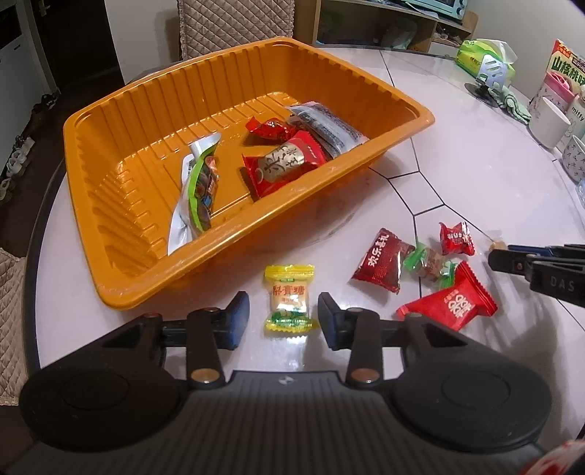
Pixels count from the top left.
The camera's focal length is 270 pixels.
range offset the red-and-gold packet @ [285, 164] behind the orange tray @ [255, 224] = 2.8in.
depth to the green-and-white packet @ [199, 186] = 7.2in.
est. distance the orange tray @ [255, 224] to the small red candy @ [455, 237] = 6.5in.
the small red candy @ [455, 237] distance from lens = 7.5in.
point-to-point distance the red-and-gold packet @ [285, 164]–the surface at [487, 98] = 21.0in.
the dark red packet @ [380, 261] distance from viewpoint = 7.1in.
the yellow candy @ [290, 297] camera distance = 6.5in.
